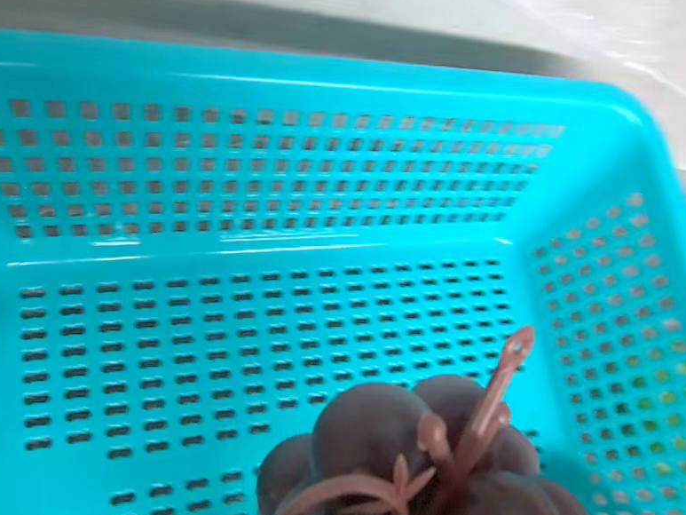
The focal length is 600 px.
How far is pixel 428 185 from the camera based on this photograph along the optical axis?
313 millimetres

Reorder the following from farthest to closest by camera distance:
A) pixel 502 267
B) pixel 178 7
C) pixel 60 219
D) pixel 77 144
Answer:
pixel 502 267, pixel 178 7, pixel 60 219, pixel 77 144

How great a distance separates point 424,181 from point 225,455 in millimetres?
160

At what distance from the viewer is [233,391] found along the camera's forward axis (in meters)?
0.289

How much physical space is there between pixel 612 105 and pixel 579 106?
0.79 inches

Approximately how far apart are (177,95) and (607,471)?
271 mm

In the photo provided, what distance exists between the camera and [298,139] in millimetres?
268

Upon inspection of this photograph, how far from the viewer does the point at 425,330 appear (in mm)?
331

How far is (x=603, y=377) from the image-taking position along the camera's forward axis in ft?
1.013

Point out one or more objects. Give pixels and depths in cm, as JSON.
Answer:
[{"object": "teal basket", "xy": [206, 63], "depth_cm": 23.4}]

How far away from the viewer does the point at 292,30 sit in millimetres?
332

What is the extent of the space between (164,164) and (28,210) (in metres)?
0.059

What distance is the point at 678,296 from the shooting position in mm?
274

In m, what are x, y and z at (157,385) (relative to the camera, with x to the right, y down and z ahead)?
(-0.084, 0.057, 0.284)

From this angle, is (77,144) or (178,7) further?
(178,7)

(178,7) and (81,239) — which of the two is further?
(178,7)

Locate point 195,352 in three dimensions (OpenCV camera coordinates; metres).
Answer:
(-0.068, 0.044, 0.291)

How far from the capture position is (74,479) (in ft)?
0.847
